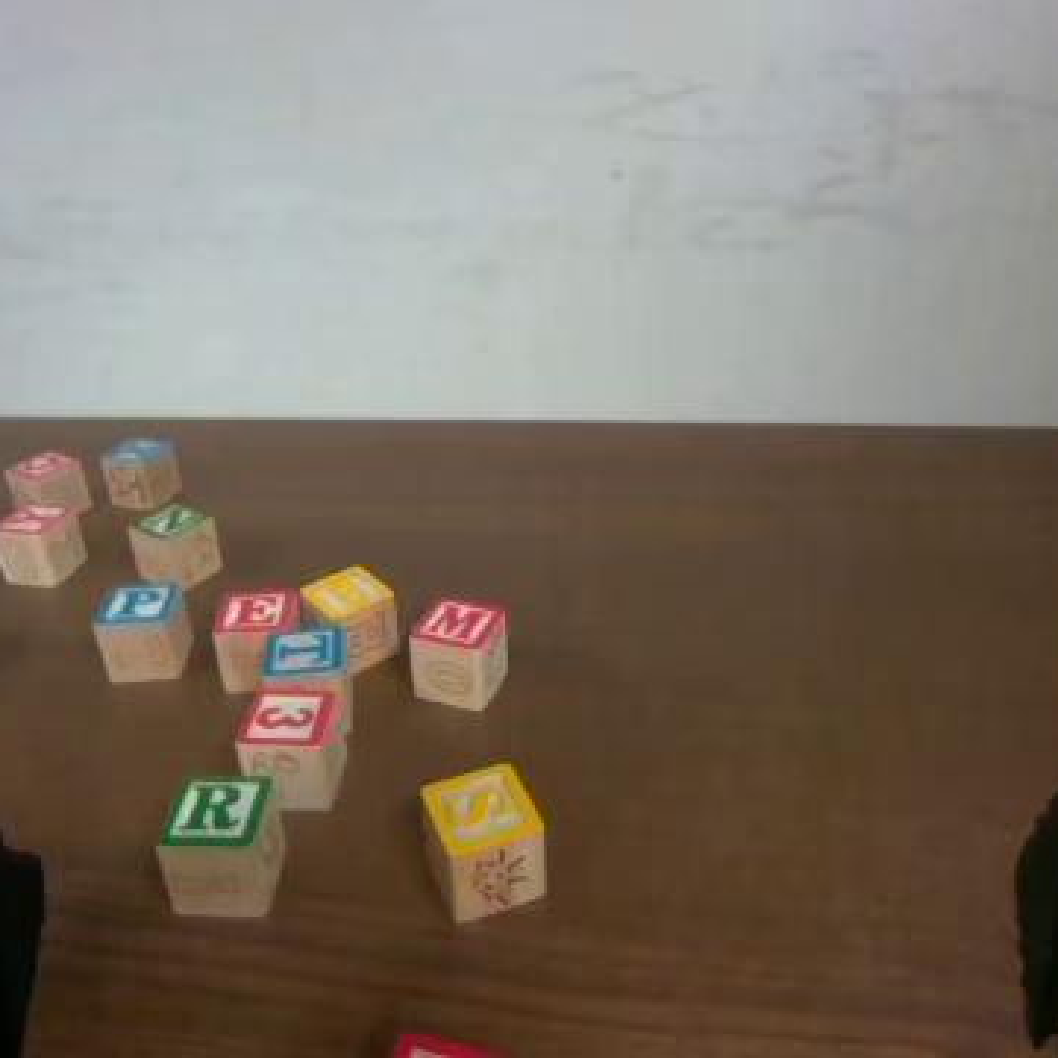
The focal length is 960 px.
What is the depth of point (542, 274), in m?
0.587
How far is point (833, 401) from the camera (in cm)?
60.2
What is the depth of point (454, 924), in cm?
29.4
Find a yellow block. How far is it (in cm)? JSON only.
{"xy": [483, 812], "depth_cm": 29.2}
